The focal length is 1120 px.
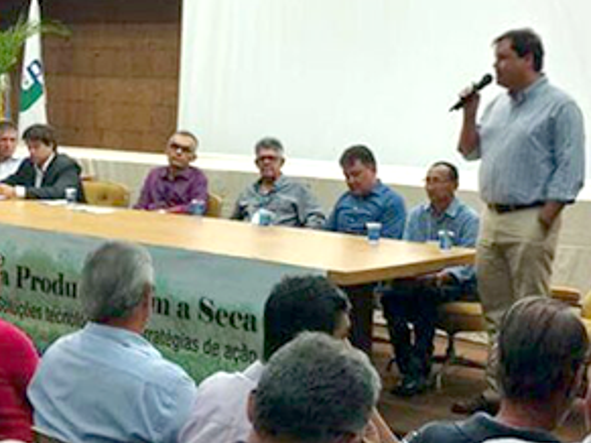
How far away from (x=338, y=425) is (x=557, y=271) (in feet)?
15.4

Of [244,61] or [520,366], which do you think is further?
[244,61]

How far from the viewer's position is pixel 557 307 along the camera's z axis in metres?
2.10

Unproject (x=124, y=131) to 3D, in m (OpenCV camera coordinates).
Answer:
(-1.58, -0.84, 10.37)

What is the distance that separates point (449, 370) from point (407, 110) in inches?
105

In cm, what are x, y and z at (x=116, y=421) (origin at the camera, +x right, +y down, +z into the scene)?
(-39, 44, 247)

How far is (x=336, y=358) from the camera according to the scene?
5.40ft

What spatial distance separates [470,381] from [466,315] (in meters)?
0.56

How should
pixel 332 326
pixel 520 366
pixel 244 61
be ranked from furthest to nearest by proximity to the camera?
pixel 244 61 > pixel 332 326 > pixel 520 366

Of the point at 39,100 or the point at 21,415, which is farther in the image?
the point at 39,100

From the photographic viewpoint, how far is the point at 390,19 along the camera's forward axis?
7.95 metres

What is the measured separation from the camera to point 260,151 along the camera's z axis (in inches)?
245

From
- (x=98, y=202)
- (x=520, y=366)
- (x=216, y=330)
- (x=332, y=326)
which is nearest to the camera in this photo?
(x=520, y=366)

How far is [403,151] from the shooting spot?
7935mm

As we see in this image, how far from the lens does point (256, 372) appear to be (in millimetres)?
2357

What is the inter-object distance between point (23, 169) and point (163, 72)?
3.33 m

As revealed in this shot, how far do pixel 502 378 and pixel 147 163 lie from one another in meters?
5.94

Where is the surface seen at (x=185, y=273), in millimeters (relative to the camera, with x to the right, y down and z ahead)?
(-447, 210, 4595)

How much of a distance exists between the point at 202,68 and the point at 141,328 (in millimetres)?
6410

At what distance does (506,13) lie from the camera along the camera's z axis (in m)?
7.41

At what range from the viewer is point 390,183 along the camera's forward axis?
22.1 ft

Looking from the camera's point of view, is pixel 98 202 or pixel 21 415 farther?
pixel 98 202

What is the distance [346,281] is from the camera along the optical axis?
13.5 ft
